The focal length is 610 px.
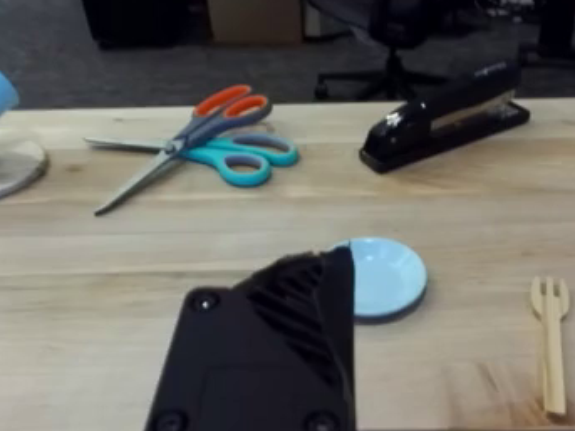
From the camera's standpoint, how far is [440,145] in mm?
558

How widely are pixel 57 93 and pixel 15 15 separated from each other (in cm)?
127.8

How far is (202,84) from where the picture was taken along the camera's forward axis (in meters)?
2.864

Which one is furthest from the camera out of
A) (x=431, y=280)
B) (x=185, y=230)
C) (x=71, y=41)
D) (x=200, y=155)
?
(x=71, y=41)

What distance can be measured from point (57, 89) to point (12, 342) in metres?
2.749

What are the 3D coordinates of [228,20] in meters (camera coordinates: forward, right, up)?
(3.195, -0.294, 0.999)

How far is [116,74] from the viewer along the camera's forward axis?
302.1cm

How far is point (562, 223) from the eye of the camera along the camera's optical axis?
0.460 meters

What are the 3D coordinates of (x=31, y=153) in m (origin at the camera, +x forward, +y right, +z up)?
(0.602, -0.237, 0.058)

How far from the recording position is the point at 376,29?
2.006 m

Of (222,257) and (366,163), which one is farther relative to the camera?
(366,163)

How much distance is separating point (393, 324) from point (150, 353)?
155mm

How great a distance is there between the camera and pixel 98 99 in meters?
2.803

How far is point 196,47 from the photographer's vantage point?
3249 mm

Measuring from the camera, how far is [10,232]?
513 mm

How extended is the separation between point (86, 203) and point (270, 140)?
0.171m

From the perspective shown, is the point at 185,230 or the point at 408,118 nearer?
the point at 185,230

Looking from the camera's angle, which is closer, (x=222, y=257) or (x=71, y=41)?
(x=222, y=257)

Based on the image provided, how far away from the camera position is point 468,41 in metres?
3.036

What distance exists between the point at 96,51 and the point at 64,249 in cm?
306.6

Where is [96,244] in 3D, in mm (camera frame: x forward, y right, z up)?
(491, -146, -22)

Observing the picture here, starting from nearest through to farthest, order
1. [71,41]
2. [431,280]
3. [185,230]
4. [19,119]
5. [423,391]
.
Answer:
[423,391]
[431,280]
[185,230]
[19,119]
[71,41]

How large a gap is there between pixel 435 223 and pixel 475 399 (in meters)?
0.167
